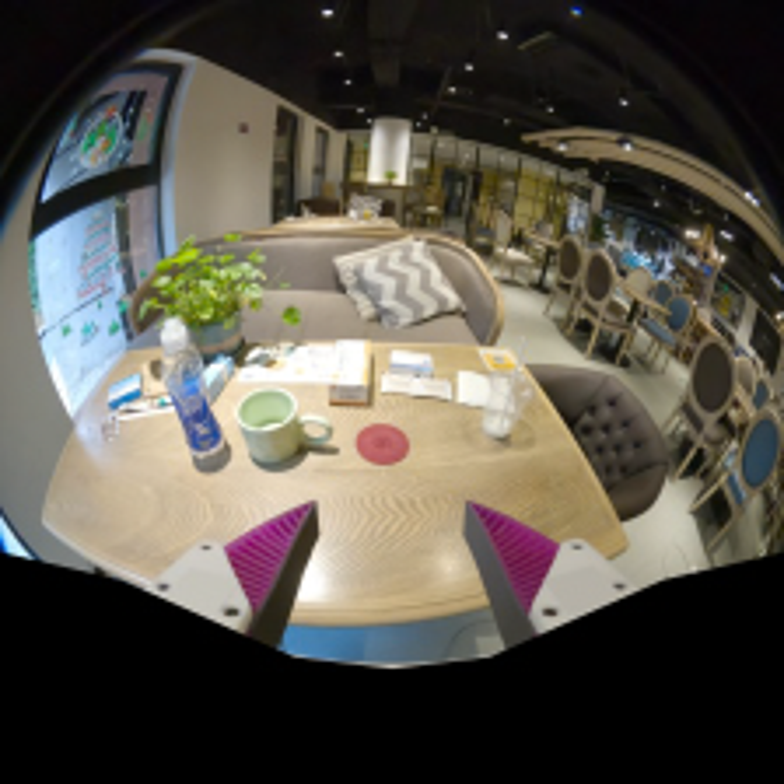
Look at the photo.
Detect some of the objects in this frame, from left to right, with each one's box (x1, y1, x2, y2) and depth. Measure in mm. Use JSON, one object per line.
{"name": "gray sofa", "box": [130, 228, 504, 346], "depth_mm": 1471}
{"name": "green potted plant", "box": [140, 238, 301, 357], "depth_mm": 515}
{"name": "plastic water bottle", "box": [161, 318, 224, 462], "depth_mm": 346}
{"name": "blue small packet", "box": [203, 354, 234, 402], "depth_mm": 576}
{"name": "light green mug", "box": [234, 388, 332, 462], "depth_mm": 516}
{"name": "gray zigzag pillow", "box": [354, 248, 466, 329], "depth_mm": 1329}
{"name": "red round coaster", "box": [357, 424, 410, 466], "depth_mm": 522}
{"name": "white paper", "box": [382, 374, 452, 402], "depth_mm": 649}
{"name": "white paper", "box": [458, 371, 490, 406], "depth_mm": 669}
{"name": "clear glass cup", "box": [483, 371, 532, 438], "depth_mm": 497}
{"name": "wooden dining chair", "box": [494, 210, 536, 287], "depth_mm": 3323}
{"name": "dark tufted armchair", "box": [528, 364, 668, 522], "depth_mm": 739}
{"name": "wooden dining chair", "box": [546, 234, 584, 315], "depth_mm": 2406}
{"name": "wooden dining chair", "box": [567, 248, 634, 364], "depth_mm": 2001}

